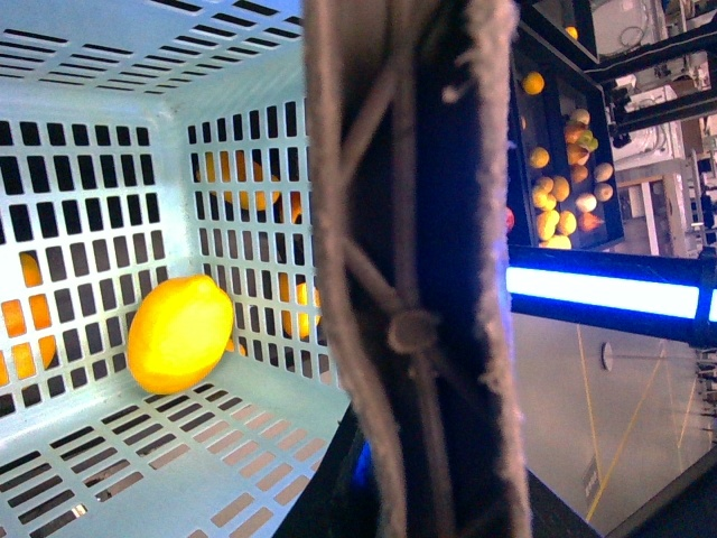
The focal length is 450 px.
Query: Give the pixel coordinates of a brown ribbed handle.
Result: can't see any brown ribbed handle
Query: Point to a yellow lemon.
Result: <180, 333>
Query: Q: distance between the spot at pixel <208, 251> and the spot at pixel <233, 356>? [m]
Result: 0.082 metres
